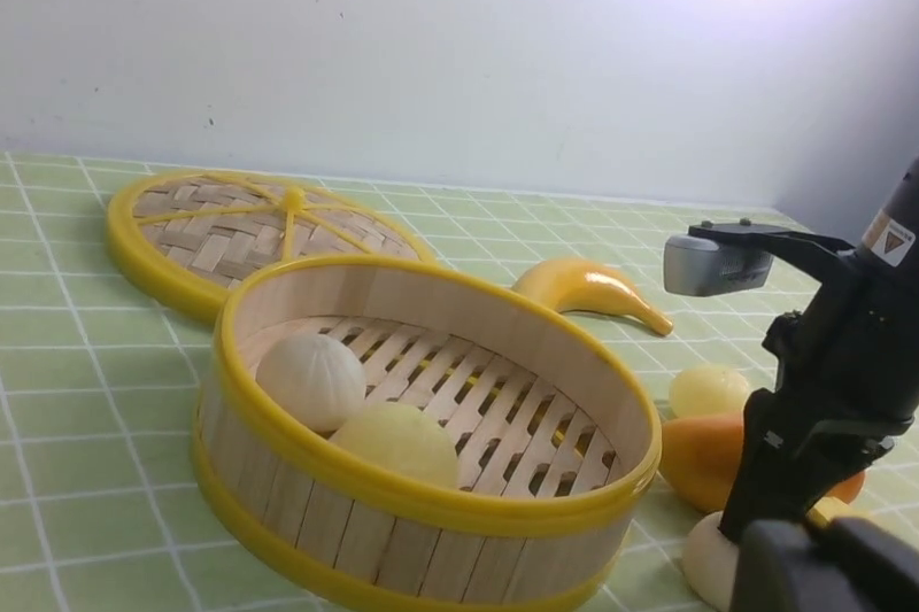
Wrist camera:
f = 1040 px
> Does sliding the banana across to the basket at (484, 556) bring it closer to the camera or take it farther from the camera?
closer
> Is the basket at (484, 556) too wide to fit between the fingers when they open to 40 cm?
no
> Which way, up or down in the image, would the banana have to slide to end up at the basket at (484, 556)?
down
